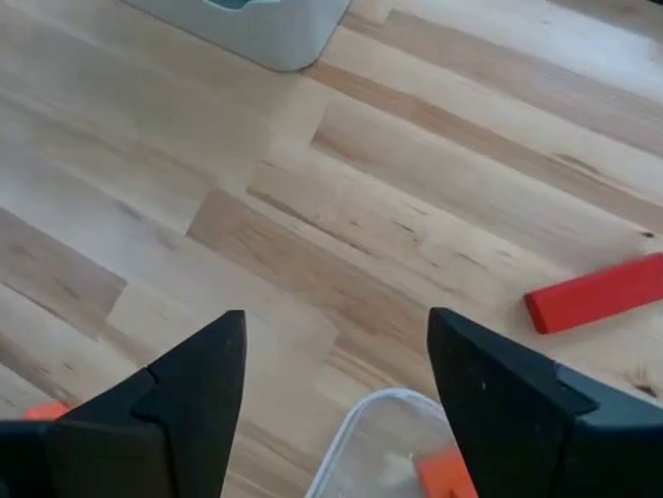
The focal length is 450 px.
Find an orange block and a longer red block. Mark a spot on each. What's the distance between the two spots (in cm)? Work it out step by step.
Orange block: pixel (444, 472), depth ≈ 24.6 cm
Longer red block: pixel (578, 302), depth ≈ 25.3 cm
Offset across the image ≈ 12.1 cm
Depth offset = 25.3 - 24.6 = 0.7 cm
Total distance = √(offset across the image² + depth offset²) = √(12.1² + 0.7²) = 12.1 cm
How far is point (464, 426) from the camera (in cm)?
8.8
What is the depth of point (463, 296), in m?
0.27
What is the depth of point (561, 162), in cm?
28.3
